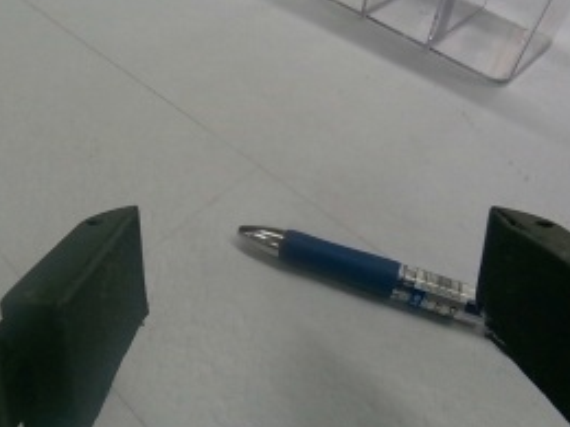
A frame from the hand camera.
The spot at (549, 156) sits 20.4 centimetres from the camera.
Of the two, the spot at (356, 412) and the spot at (200, 248), the one nearest the camera is the spot at (356, 412).
In this image, the depth of the blue pen at pixel (358, 268) is roughly 15.5 centimetres.
In this image, the depth of the spot at (457, 58) is roughly 24.1 centimetres.
